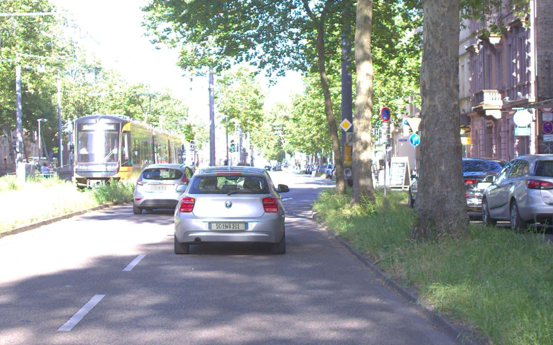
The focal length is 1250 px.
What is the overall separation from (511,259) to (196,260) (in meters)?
6.14

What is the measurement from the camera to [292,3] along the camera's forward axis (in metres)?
41.9

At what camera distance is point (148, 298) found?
1406 centimetres

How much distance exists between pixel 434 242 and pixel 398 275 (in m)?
1.18

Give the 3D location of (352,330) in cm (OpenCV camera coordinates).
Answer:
(70, 144, 1154)

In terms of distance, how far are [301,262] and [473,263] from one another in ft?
16.3

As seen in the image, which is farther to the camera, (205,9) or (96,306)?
(205,9)

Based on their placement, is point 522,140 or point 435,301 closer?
point 435,301

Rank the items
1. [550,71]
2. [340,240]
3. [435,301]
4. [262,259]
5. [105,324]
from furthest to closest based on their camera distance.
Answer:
[550,71] → [340,240] → [262,259] → [435,301] → [105,324]

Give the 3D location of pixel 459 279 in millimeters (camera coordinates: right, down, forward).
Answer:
(1962, 1141, 13453)

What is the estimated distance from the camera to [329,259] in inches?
776

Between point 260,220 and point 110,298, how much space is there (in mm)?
5159

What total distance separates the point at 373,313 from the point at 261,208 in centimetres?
627

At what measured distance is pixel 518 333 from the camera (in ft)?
31.1

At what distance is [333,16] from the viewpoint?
44.3 metres

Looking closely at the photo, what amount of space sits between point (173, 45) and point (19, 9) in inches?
325

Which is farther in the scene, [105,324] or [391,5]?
[391,5]

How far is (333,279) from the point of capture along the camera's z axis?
16.2m

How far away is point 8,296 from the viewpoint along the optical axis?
1411 centimetres

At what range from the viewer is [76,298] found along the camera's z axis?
14004mm

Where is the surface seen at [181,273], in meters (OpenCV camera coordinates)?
(-1.29, 1.38, 17.05)

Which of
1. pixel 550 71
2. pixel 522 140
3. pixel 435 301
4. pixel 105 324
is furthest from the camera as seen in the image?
pixel 522 140

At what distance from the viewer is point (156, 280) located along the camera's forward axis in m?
16.0
